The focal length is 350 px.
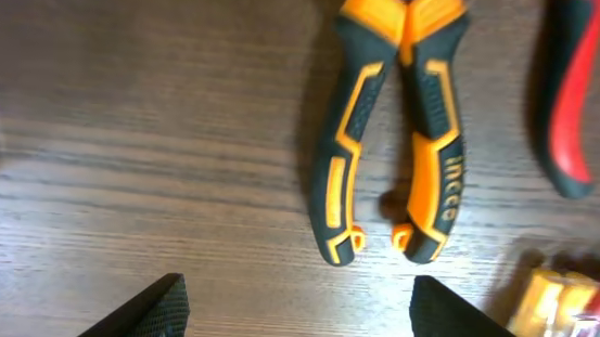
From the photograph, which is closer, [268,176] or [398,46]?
[398,46]

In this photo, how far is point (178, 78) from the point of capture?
5.20 inches

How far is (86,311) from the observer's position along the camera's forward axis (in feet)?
0.57

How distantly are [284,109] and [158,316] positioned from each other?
8.6 cm

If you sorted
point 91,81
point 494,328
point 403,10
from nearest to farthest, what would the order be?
point 494,328 → point 403,10 → point 91,81

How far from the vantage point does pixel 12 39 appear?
125 millimetres

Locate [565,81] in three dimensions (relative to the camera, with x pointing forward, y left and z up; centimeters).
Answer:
(12.2, -9.3, 3.0)

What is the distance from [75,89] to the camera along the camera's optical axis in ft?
0.44

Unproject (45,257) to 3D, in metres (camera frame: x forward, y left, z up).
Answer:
(0.162, 0.119, -0.042)

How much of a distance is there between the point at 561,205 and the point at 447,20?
0.10 metres

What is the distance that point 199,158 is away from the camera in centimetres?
14.5

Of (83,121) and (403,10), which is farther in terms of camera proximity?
(83,121)

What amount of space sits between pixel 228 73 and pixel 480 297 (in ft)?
0.52

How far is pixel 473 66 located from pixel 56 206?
182 mm

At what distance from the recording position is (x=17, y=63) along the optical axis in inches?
5.06

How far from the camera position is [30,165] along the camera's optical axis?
14.4 cm

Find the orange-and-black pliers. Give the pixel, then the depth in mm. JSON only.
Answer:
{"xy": [430, 99], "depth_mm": 118}

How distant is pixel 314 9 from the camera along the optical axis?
0.12m
